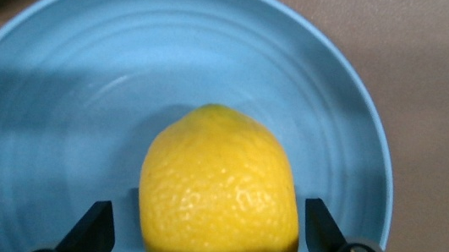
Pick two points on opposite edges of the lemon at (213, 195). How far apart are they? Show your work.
Actual span ~ 5.8 cm
Edge pixels: (139, 195), (294, 195)
Apparent span = 294 - 139 = 155 px
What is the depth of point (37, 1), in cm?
15.2
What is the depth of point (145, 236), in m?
0.115
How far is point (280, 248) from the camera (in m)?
0.112
